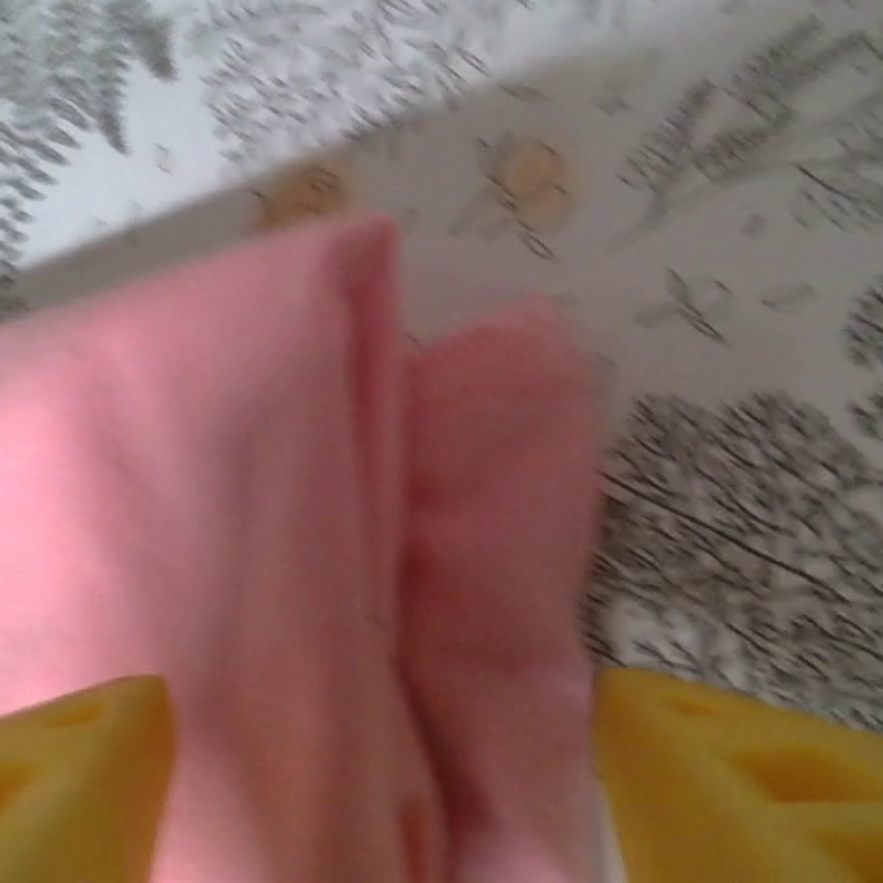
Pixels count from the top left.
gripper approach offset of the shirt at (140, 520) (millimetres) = 28
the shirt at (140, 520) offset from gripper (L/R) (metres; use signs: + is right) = -0.037
